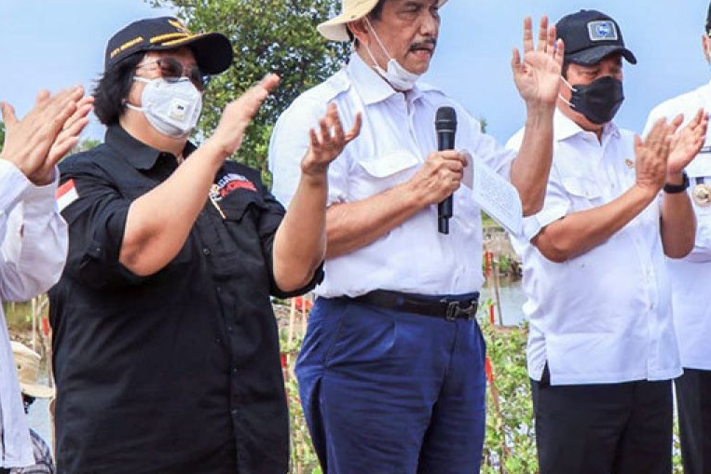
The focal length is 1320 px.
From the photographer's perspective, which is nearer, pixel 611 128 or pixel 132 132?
pixel 132 132

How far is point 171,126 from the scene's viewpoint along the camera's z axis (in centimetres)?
326

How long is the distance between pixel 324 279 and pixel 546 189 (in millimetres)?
852

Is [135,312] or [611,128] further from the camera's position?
[611,128]

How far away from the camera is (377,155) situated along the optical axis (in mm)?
3679

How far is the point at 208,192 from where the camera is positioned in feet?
9.89

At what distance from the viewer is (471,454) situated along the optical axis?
361cm

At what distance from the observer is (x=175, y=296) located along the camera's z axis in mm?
3079

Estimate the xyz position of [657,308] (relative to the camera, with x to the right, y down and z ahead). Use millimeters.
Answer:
(923, 219, 4039)

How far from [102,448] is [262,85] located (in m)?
0.90

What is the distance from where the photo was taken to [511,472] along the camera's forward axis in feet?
18.3

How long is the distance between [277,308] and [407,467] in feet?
29.3

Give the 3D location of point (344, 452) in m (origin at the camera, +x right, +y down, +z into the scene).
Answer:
(-0.03, 0.56, 3.46)

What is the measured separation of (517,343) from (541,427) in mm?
2398

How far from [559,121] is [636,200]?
1.45 feet

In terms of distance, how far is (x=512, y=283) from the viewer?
21638mm

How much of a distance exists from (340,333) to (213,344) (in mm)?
517

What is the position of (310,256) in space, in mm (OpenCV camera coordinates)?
(-108, 47, 3193)

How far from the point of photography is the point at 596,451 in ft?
12.9

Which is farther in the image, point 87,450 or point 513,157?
point 513,157

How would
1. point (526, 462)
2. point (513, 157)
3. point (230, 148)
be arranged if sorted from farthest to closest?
1. point (526, 462)
2. point (513, 157)
3. point (230, 148)

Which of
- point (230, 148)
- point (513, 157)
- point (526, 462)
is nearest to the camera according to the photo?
point (230, 148)

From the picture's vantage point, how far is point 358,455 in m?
3.44
